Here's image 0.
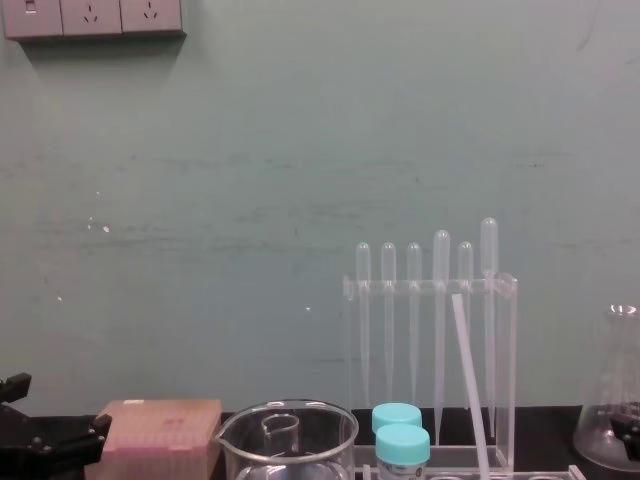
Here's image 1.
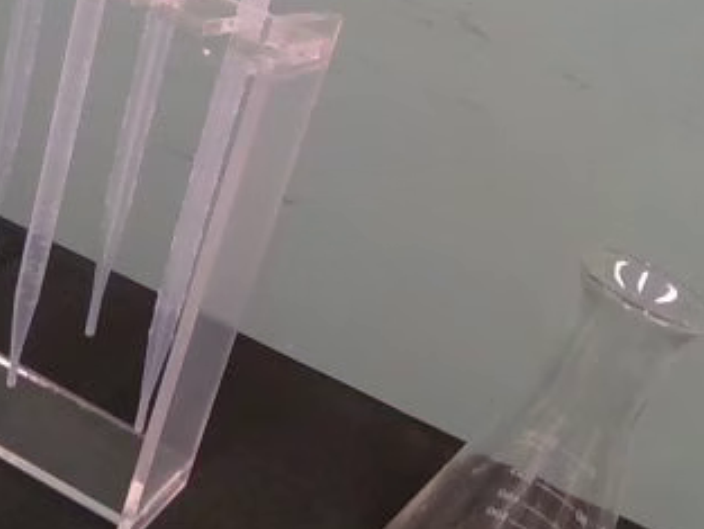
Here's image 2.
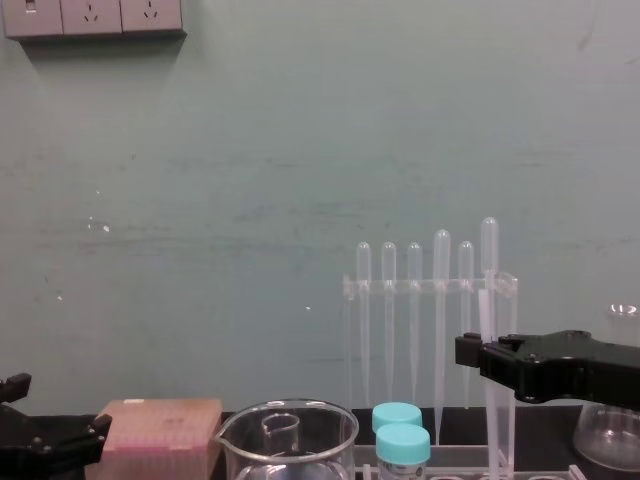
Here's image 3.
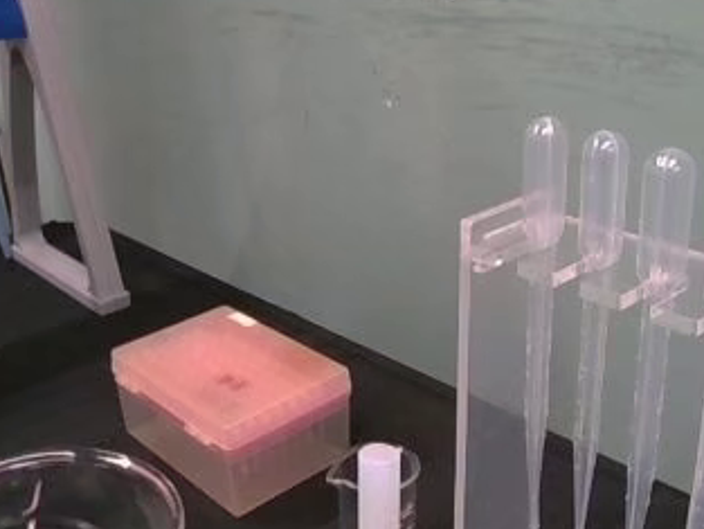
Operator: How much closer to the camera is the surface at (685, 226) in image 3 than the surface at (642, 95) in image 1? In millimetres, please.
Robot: 350 mm.
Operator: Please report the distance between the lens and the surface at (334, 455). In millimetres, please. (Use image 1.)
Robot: Roughly 389 mm.
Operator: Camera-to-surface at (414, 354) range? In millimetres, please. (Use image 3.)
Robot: Roughly 989 mm.
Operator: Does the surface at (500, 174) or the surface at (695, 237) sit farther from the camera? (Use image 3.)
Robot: The surface at (500, 174).
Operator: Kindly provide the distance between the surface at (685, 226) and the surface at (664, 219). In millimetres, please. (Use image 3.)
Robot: Roughly 6 mm.
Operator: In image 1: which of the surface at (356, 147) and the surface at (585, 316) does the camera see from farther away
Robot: The surface at (356, 147).
